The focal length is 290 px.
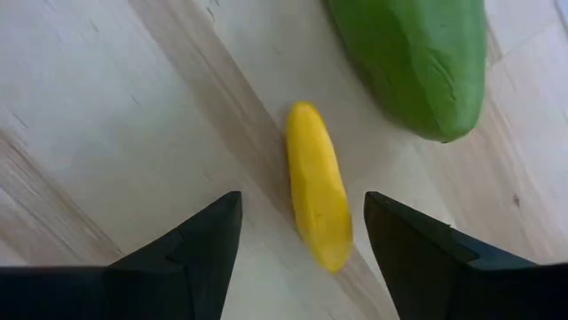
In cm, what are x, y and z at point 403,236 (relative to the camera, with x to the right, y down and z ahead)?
(3.5, 2.3, 8.2)

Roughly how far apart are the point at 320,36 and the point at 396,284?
0.089 metres

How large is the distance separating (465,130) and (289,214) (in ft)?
0.225

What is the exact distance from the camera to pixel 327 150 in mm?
101

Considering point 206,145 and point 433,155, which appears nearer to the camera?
point 206,145

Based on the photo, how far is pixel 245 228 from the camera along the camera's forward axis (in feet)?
0.364

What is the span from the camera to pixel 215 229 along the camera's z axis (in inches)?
2.93

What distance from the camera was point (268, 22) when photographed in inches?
4.03

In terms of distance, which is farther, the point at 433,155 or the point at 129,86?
the point at 433,155

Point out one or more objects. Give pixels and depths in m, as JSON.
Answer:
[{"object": "small yellow pepper", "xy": [317, 185], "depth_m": 0.100}, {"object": "green cucumber", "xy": [413, 61], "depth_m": 0.085}]

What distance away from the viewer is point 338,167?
0.115 metres

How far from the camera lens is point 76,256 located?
3.94 inches

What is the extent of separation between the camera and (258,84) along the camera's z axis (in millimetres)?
105

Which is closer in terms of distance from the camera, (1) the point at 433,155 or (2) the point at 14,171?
(2) the point at 14,171

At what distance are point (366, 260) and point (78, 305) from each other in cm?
11.1

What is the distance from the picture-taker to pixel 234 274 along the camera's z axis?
4.44 inches

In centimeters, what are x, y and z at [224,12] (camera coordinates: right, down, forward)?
(-2.0, -5.0, 9.9)

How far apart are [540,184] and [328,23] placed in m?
0.130
